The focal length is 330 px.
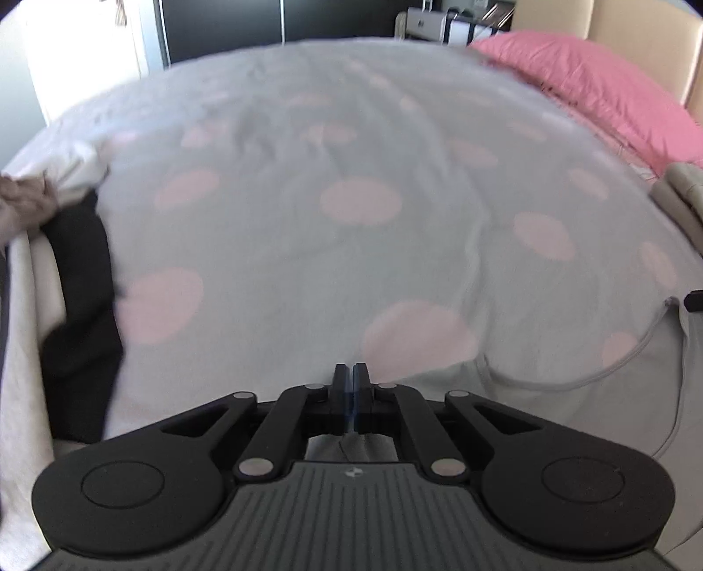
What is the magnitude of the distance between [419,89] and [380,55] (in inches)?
13.27

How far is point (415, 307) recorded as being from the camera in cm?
20.0

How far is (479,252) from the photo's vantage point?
233 mm

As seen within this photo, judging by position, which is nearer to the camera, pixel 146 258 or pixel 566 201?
pixel 146 258

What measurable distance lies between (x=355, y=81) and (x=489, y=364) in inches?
21.47

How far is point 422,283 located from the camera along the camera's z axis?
0.693 ft

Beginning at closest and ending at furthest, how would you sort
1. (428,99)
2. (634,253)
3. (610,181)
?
(634,253), (610,181), (428,99)

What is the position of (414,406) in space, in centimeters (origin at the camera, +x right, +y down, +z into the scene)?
(1.7, 3.1, 9.0)

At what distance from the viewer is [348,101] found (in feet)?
1.394

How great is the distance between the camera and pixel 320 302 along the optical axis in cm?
19.9

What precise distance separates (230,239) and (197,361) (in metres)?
0.102

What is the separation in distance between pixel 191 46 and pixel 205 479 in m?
2.173

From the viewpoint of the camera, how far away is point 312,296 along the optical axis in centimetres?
20.1

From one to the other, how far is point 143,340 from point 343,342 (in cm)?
12.7

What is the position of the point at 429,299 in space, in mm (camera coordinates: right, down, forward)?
(47, 2, 204)

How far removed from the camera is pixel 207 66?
672 mm

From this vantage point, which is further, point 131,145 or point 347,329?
point 131,145

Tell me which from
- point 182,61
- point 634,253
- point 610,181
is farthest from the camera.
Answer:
point 182,61

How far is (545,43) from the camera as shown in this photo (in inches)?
22.34

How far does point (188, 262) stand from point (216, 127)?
259 mm

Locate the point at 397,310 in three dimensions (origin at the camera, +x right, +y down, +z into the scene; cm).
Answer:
(2.6, 0.9, 19.7)

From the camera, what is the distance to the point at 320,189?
27.3 centimetres

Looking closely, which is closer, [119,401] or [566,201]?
[119,401]
